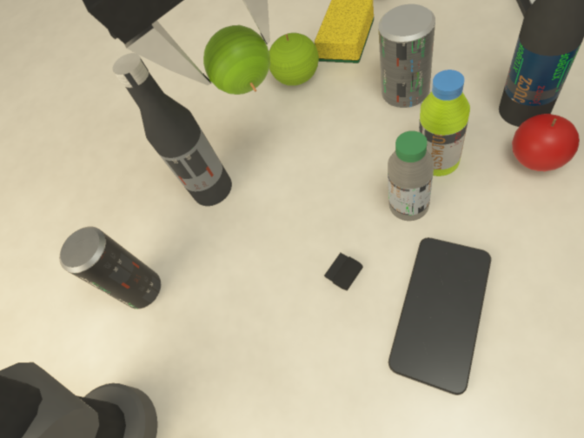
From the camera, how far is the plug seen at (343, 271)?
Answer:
~19.6 inches
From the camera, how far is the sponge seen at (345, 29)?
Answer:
~25.5 inches
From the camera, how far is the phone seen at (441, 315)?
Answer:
~17.9 inches
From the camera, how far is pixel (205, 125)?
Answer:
~26.4 inches
